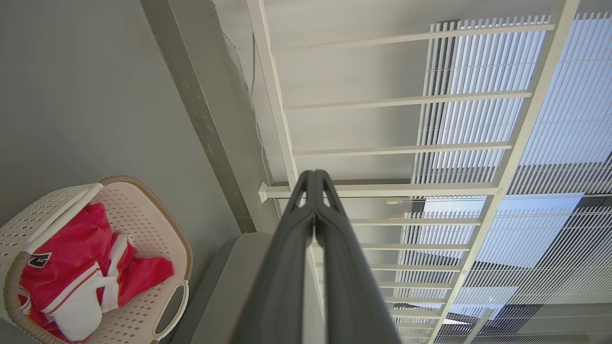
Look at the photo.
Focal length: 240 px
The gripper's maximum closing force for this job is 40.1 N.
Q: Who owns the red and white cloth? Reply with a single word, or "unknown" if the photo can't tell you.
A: Unknown
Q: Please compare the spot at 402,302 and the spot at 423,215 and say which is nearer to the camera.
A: spot at 423,215
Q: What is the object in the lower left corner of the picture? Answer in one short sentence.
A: It is a light-coloured plastic laundry basket with holes in its sides.
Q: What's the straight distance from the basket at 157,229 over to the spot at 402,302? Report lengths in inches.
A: 60.4
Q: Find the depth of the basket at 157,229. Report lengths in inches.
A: 17.7
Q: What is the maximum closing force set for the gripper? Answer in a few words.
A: 40.1 N
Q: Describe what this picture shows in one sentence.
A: A dark gripper points into a tilted view of a room with a grey floor, a light basket holding red and white fabric, and a white railing in front of window blinds.
